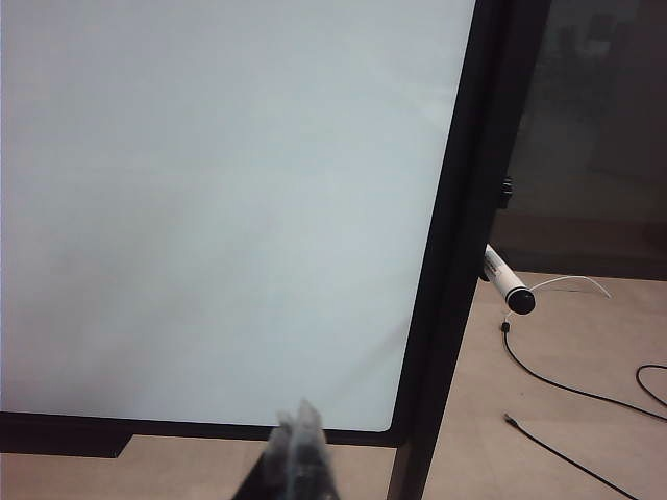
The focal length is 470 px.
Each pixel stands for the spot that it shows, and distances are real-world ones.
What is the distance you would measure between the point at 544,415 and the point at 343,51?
4.474 ft

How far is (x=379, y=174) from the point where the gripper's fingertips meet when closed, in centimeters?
22.2

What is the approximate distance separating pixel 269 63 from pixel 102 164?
0.396ft

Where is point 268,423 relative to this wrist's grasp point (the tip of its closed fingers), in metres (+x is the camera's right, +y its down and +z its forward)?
(-0.049, 0.104, 0.289)

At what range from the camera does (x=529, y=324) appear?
177.9cm

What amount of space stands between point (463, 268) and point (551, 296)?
1.87 meters

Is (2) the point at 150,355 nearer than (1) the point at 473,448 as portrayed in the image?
Yes

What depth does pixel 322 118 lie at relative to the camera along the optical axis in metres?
0.28

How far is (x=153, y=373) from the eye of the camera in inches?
14.17

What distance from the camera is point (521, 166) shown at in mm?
1929

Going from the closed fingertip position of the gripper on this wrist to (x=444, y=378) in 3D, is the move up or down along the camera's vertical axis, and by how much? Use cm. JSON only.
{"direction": "down", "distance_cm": 6.1}

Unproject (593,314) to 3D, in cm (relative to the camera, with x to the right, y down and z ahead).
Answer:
(100.8, 26.0, 189.1)

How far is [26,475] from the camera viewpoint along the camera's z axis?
104.0cm

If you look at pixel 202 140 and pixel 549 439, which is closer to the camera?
pixel 202 140

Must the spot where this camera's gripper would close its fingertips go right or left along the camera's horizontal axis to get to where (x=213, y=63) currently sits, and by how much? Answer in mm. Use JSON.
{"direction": "left", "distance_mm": 62}

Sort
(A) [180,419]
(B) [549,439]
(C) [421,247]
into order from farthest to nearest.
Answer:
1. (B) [549,439]
2. (A) [180,419]
3. (C) [421,247]

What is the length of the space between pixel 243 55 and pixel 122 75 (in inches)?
2.76

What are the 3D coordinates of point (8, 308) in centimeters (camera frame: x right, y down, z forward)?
(-23.4, 4.3, 33.6)

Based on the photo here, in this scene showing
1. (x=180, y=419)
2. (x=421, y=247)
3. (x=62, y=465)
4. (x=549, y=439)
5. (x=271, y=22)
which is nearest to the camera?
(x=271, y=22)

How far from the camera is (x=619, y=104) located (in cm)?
181.6

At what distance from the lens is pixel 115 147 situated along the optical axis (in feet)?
0.94

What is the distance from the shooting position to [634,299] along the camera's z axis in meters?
2.03

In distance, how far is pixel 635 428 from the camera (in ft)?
4.39

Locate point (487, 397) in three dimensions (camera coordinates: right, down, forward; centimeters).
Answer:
(43.4, 43.8, 139.7)

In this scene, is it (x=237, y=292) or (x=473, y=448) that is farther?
(x=473, y=448)

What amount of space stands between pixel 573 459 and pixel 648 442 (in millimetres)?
262

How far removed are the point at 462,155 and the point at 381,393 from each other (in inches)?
7.78
